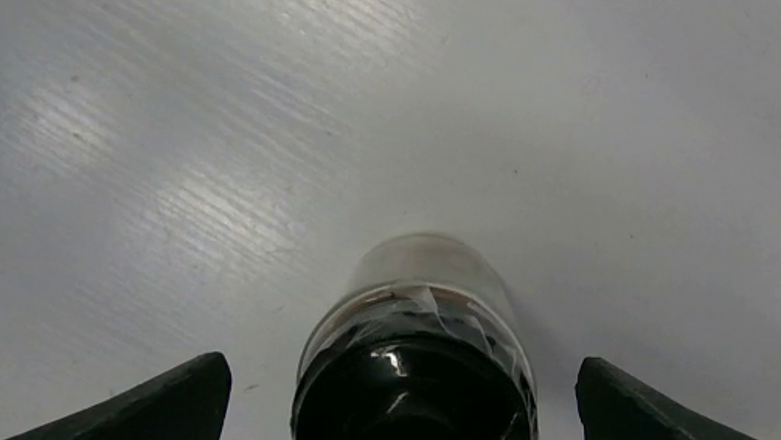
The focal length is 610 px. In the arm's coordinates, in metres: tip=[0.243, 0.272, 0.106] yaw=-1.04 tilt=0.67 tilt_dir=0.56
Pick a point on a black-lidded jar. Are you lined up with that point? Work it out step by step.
Black-lidded jar: pixel (418, 422)
Where the gripper would land if it went straight down: (400, 369)
Error right in the picture ≈ 0.007 m
Error up in the picture ≈ 0.005 m, ignoring height (the point only appears below the landing spot because of the viewpoint)
Picture right, in the arm's axes = (cos(yaw), sin(yaw)) = (cos(-1.04), sin(-1.04)) = (0.506, -0.862)
Picture up, in the arm's axes = (-sin(yaw), cos(yaw)) = (0.862, 0.506)
Move = error right * picture right + error up * picture up = 0.007 * (0.506, -0.862) + 0.005 * (0.862, 0.506) = (0.008, -0.004) m
New position = tip + move = (0.243, 0.272) + (0.008, -0.004) = (0.251, 0.268) m
Length of the move = sqrt(0.008^2 + (-0.004)^2) = 0.009 m
Lined up (within 0.02 m)? 0.009 < 0.02, so yes
